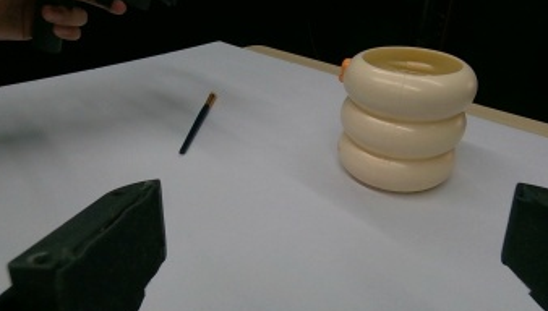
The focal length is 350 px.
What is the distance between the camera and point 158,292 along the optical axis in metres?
0.215

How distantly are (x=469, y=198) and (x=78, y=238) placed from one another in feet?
0.943

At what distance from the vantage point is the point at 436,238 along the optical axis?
0.783ft

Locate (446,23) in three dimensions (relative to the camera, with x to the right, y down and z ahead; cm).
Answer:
(84.1, -64.4, 167.0)

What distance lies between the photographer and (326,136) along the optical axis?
1.222ft

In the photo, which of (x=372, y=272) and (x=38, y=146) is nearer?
(x=372, y=272)

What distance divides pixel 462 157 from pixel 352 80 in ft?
0.485

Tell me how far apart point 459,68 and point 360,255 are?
0.163 m

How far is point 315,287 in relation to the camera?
211 millimetres

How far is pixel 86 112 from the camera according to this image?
1.467 feet

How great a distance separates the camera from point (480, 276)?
8.27 inches

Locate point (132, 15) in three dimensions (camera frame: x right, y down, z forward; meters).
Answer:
(-0.375, -0.373, 0.970)

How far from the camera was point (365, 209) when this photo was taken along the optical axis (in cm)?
27.0

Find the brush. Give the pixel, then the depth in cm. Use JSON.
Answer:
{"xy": [196, 123], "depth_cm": 40.4}

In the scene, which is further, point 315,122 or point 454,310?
point 315,122

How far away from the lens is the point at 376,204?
0.899ft

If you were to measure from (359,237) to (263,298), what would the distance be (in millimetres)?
81

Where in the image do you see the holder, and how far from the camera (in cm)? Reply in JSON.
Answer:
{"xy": [407, 120], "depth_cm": 25.1}

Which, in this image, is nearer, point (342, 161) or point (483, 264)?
point (483, 264)
